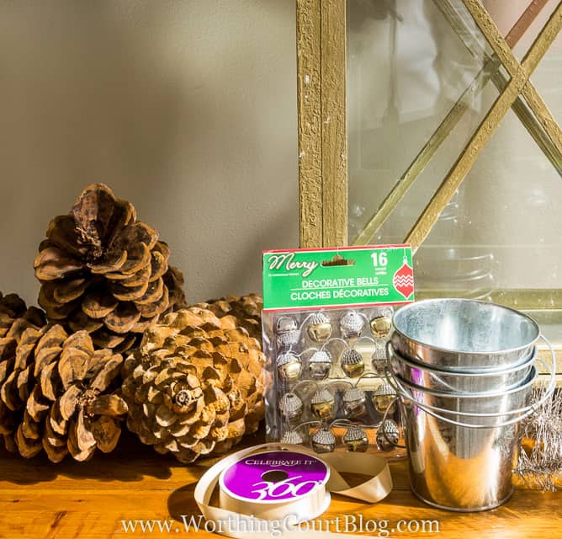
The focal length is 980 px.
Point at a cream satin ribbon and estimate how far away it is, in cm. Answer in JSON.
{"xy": [288, 509], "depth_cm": 65.9}
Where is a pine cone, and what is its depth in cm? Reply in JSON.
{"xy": [106, 271], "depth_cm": 74.3}
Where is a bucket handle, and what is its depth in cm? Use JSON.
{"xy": [470, 425], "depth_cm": 64.3}
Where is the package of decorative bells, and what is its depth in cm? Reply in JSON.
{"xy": [334, 346], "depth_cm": 74.8}
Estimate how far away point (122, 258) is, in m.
0.749
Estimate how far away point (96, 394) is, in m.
0.717
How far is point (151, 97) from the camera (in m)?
0.946
